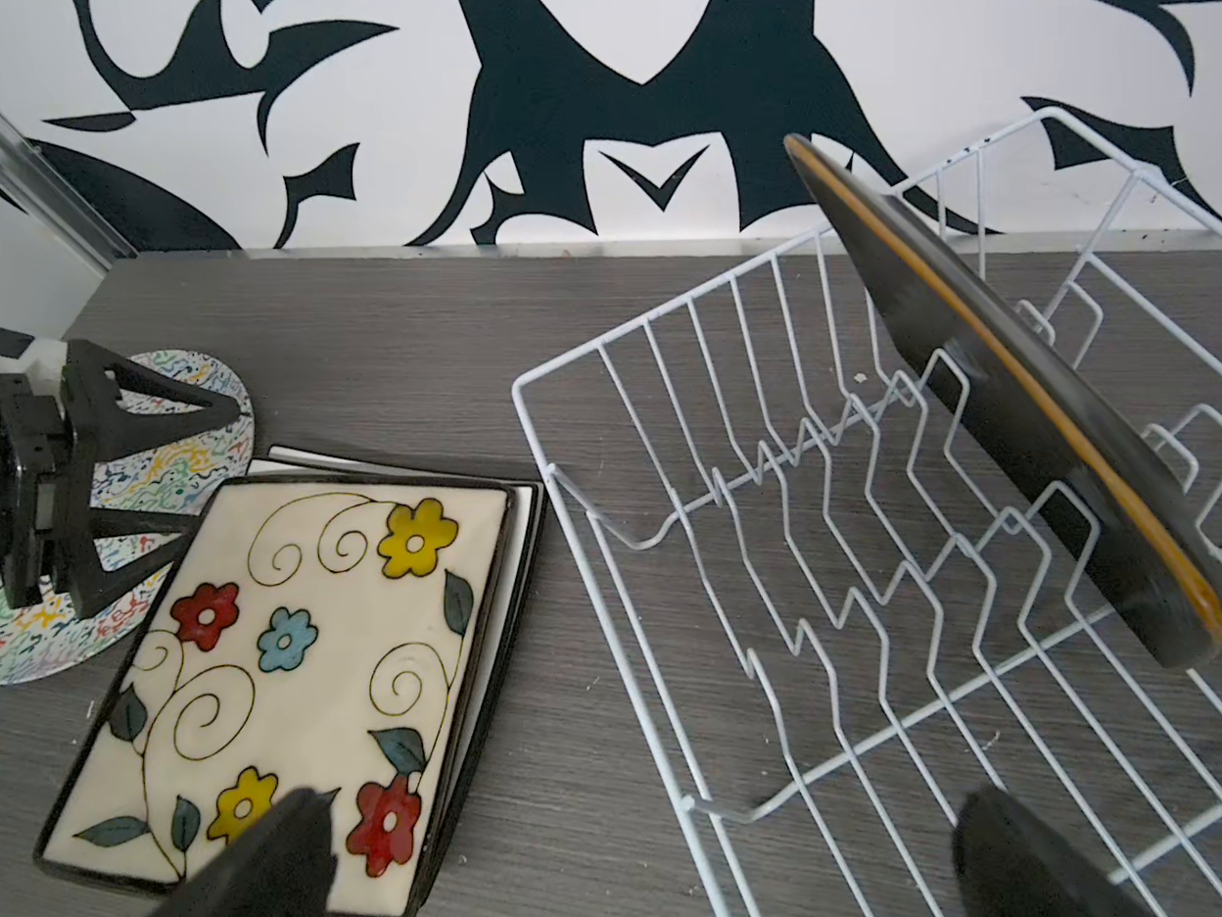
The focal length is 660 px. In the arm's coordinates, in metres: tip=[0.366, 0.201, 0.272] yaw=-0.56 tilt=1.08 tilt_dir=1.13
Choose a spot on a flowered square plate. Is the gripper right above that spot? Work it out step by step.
Flowered square plate: pixel (295, 675)
Going straight down, the gripper lands at: (765, 892)
Error right in the image ≈ -0.243 m
Error up in the image ≈ 0.098 m
Image right, in the arm's axes = (cos(yaw), sin(yaw)) = (cos(-0.56), sin(-0.56)) = (0.847, -0.531)
Image up, in the arm's axes = (-sin(yaw), cos(yaw)) = (0.531, 0.847)
Move = error right × image right + error up × image up = -0.243 × (0.847, -0.531) + 0.098 × (0.531, 0.847) = (-0.154, 0.212) m
New position = tip + move = (0.366, 0.201) + (-0.154, 0.212) = (0.212, 0.413) m
Length of the move = √((-0.154)² + 0.212²) = 0.262 m
Lined up (within 0.02 m)? 0.262 ≥ 0.02, so no
